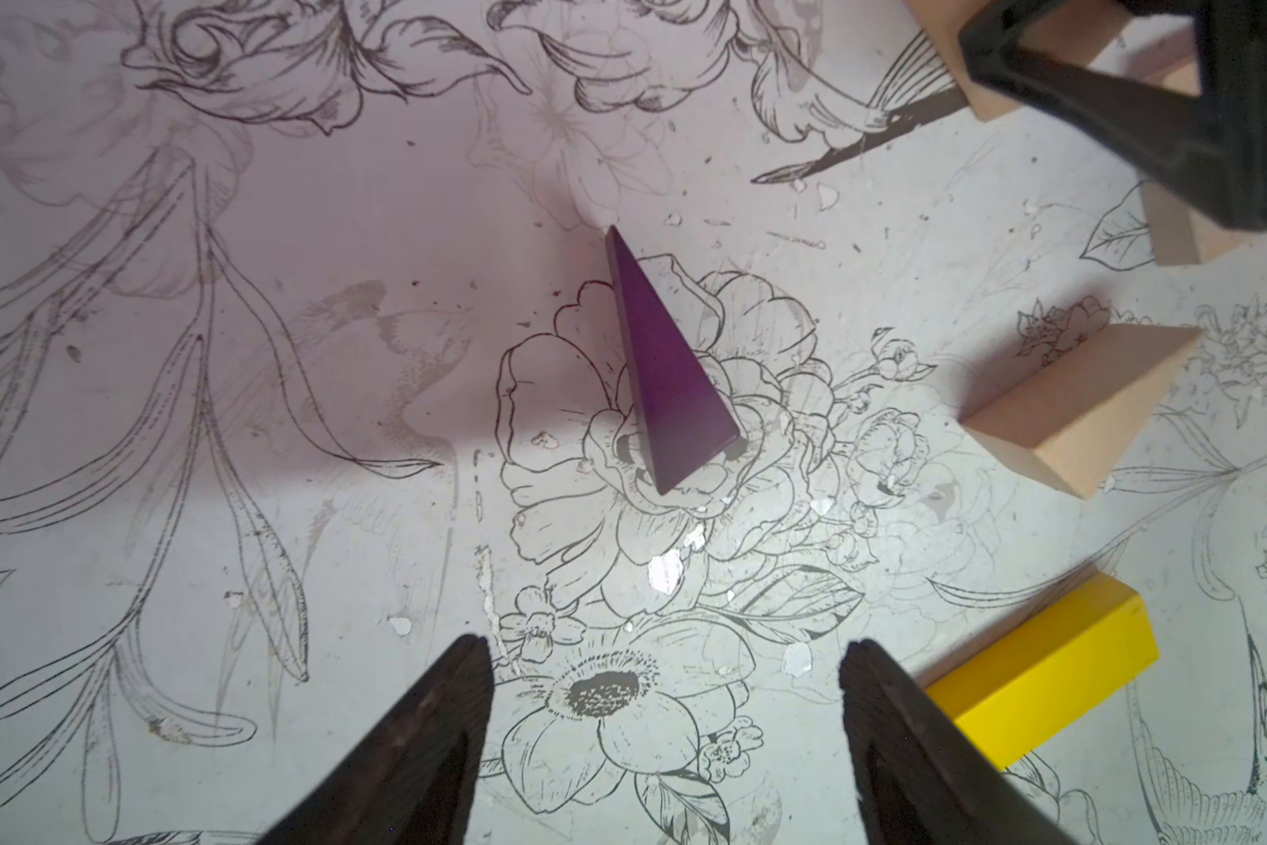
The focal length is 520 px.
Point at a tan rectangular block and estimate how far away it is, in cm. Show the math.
Position in the image: (1060, 427)
Edges: (1065, 354), (1127, 449)
Span in pixels = sqrt((1127 - 1065)^2 + (449 - 354)^2) = 113 px
Physical span: about 3.4 cm
Depth = focal length * physical span / span in pixels = 520 * 3.4 / 113 = 15.6 cm
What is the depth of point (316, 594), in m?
0.148
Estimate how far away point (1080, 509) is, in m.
0.191
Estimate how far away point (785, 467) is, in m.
0.167
